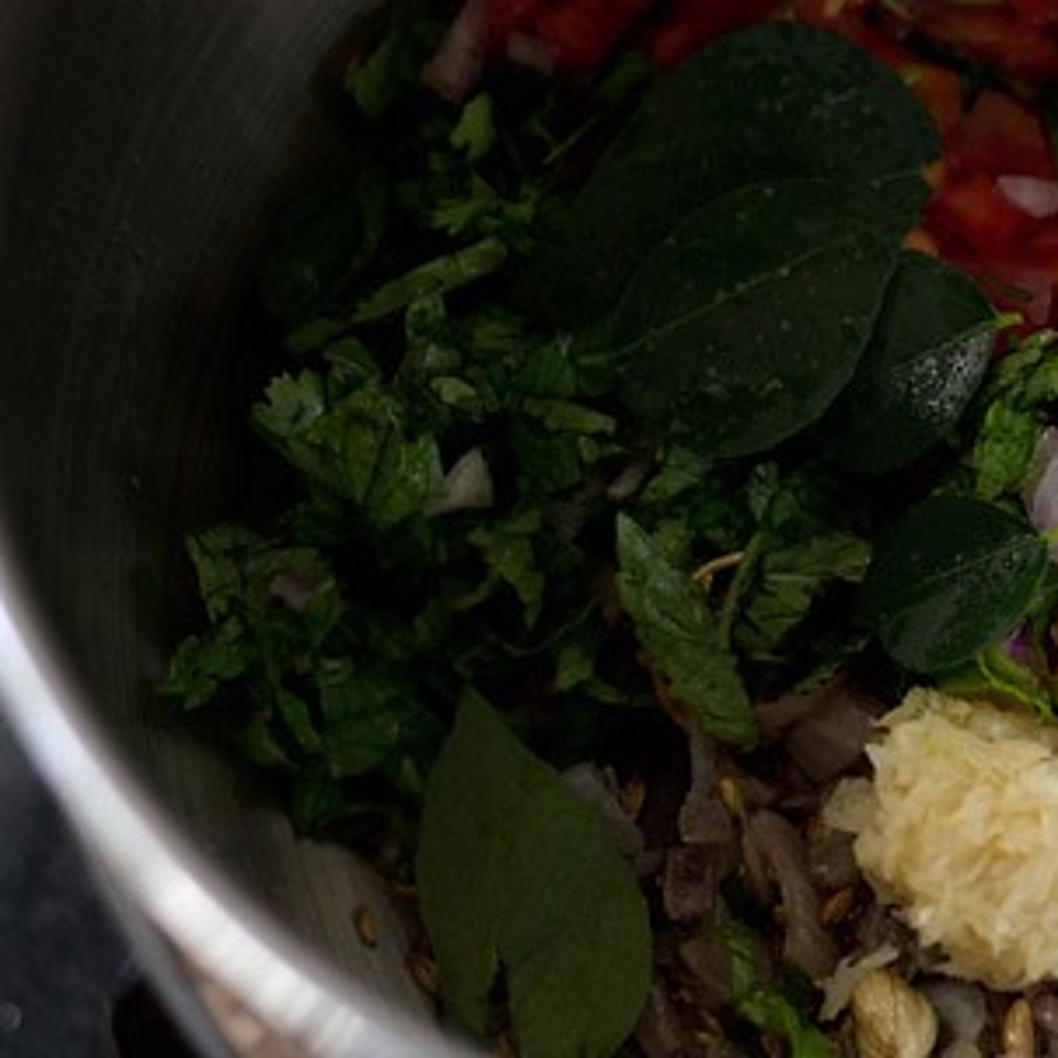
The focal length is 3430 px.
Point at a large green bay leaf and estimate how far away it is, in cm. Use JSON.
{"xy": [728, 151], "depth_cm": 39.7}
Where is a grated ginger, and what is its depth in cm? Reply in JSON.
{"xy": [1024, 846], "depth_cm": 38.1}
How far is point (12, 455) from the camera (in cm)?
35.0
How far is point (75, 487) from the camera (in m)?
0.360
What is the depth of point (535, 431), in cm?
38.8
